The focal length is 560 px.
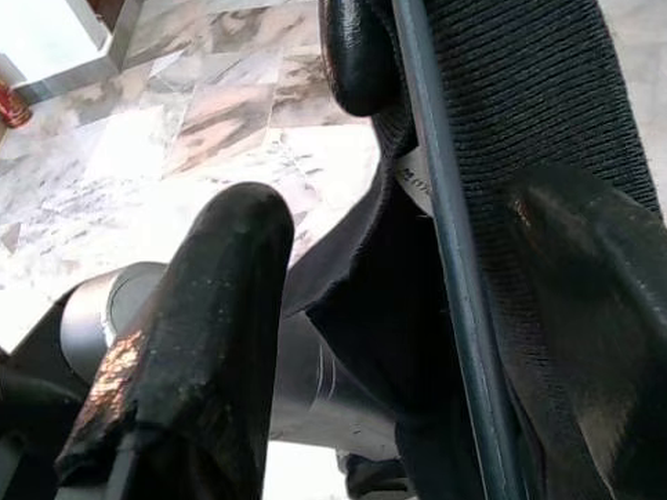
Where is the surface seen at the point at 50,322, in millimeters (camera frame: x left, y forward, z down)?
(167, 334, 43)

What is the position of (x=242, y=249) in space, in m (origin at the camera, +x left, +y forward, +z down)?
(0.012, 0.074, 0.000)

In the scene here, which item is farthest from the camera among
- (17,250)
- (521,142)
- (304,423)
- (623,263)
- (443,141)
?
(17,250)

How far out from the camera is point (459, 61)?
10.3 centimetres

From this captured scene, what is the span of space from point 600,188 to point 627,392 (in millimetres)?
29

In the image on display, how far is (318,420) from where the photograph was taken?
37.1 centimetres

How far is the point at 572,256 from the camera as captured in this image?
0.242 ft

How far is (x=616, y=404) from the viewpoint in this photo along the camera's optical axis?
6.7 centimetres

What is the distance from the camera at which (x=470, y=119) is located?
106mm

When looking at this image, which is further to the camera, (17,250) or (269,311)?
(17,250)

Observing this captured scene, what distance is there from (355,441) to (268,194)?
359 mm

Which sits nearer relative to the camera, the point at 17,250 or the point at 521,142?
the point at 521,142

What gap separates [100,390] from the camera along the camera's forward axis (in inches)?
2.51

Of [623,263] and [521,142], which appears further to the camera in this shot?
[521,142]

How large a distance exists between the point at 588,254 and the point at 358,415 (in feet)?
1.078

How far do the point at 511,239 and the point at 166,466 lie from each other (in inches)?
2.44

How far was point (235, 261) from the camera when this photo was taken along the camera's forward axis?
7.1cm

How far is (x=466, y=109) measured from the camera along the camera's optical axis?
4.17 inches

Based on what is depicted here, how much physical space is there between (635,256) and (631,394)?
0.016m

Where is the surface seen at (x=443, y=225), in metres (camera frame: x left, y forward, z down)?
(-0.017, 0.084, -0.004)

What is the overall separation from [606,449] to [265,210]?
5.8 cm

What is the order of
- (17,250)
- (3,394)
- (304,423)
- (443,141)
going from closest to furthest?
(443,141) → (3,394) → (304,423) → (17,250)

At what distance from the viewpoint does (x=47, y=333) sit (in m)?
0.328
